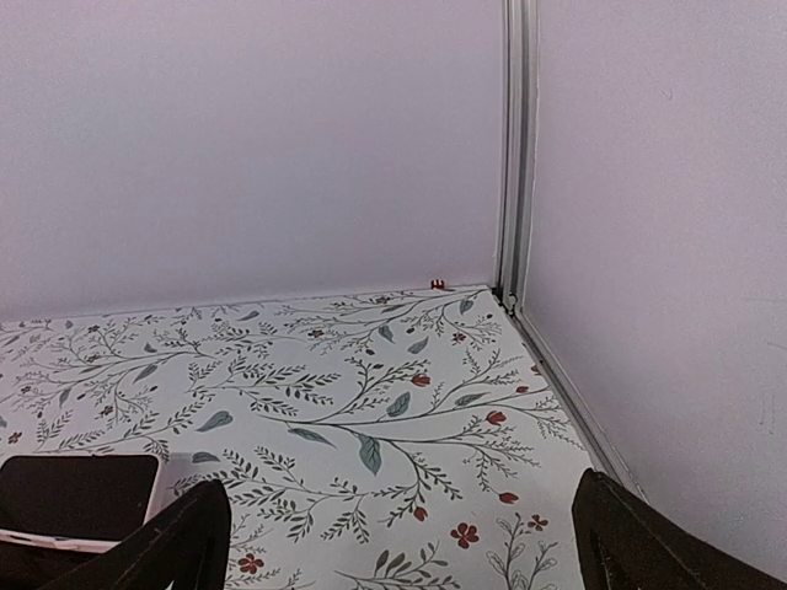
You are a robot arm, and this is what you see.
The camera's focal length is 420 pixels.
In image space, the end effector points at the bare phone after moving down.
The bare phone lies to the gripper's left.
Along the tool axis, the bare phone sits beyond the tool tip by 1.9 inches.
